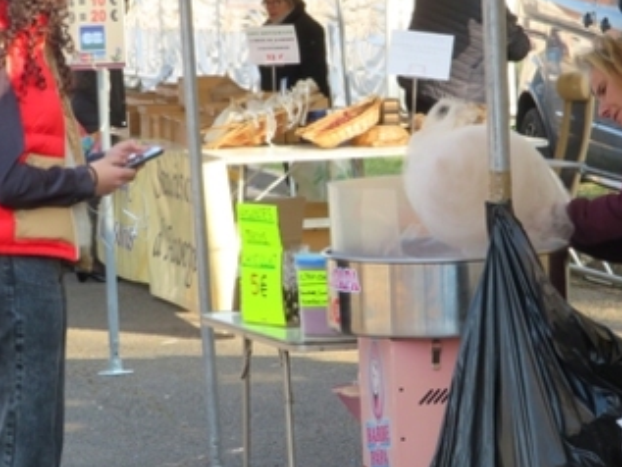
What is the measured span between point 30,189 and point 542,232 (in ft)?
4.05

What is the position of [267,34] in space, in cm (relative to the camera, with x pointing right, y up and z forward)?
(-24, 112, 1016)

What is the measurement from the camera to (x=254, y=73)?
18645 mm

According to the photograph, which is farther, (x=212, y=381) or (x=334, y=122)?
(x=334, y=122)

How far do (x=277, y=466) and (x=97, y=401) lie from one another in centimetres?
166

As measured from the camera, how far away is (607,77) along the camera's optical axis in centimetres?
450

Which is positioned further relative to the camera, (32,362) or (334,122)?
(334,122)

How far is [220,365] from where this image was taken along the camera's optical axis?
354 inches

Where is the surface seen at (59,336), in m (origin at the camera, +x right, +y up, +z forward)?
(-0.62, -0.26, 4.49)

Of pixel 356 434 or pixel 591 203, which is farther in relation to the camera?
pixel 356 434

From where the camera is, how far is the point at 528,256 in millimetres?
4007

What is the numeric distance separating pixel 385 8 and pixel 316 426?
1045 cm

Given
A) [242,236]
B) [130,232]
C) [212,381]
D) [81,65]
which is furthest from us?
[130,232]

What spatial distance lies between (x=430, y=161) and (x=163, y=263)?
6.60m

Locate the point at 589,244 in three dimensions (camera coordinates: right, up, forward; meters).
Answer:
(0.69, -0.03, 4.43)

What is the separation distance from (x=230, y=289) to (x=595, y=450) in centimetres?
607

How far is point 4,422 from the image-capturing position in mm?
4444

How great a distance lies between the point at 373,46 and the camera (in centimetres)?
1808

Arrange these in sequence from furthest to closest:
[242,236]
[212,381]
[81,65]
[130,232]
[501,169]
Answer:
1. [130,232]
2. [81,65]
3. [212,381]
4. [242,236]
5. [501,169]

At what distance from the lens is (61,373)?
15.0 ft

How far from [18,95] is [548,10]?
8.68 metres

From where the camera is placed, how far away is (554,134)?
12.5 metres

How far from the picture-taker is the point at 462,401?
13.1ft
